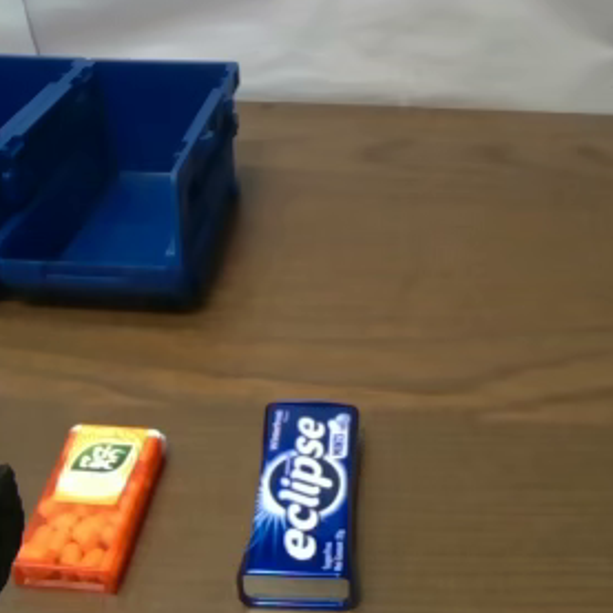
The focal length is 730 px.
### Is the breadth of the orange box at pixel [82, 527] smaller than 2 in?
Yes

